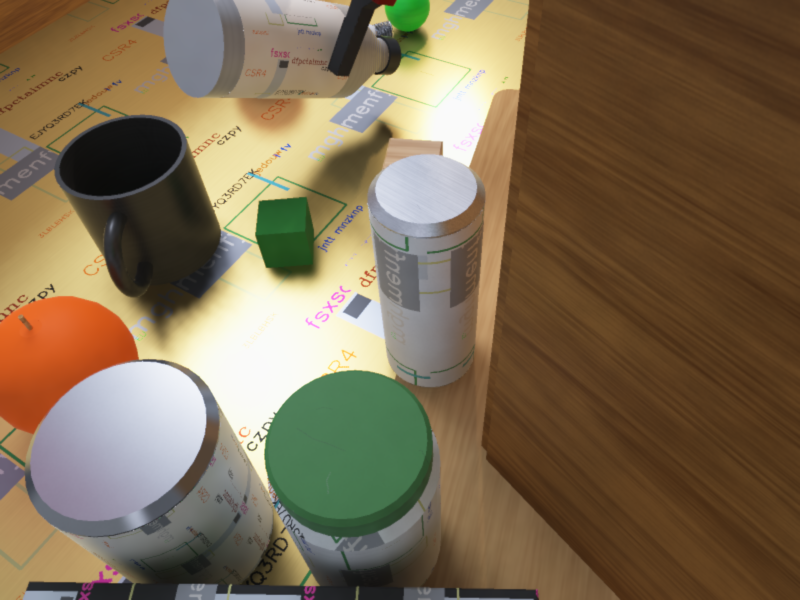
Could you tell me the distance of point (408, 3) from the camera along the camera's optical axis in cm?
58.6

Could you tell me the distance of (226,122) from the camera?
54.6 centimetres

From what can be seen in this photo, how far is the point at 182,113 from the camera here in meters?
0.557

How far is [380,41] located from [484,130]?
108mm

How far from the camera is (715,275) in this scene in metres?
0.152

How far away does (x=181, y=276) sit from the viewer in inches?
17.29

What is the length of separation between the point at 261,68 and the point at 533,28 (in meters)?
0.286

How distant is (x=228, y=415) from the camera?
37.4 centimetres

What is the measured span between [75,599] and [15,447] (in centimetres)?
16.9

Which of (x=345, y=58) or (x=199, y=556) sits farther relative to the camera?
(x=345, y=58)

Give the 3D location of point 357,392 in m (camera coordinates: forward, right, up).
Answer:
(0.247, -0.016, -0.035)

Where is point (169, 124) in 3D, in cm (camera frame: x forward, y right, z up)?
(41.7, -14.9, 11.3)

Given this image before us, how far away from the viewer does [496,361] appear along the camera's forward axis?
28.1cm

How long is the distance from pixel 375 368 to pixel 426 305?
0.298ft

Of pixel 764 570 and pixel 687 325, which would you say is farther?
pixel 764 570

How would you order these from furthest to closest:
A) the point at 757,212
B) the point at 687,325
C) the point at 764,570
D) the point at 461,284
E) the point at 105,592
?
1. the point at 461,284
2. the point at 105,592
3. the point at 764,570
4. the point at 687,325
5. the point at 757,212

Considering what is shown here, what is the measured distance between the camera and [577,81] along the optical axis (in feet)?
0.505
